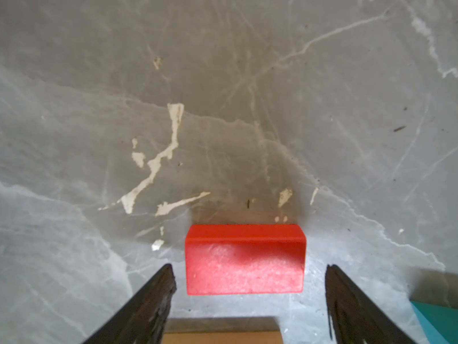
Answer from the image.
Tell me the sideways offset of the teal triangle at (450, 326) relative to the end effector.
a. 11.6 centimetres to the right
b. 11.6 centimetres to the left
a
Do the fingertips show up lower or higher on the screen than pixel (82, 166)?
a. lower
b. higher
a
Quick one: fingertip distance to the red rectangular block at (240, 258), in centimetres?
0.9 centimetres.
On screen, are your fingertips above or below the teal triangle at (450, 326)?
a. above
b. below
a
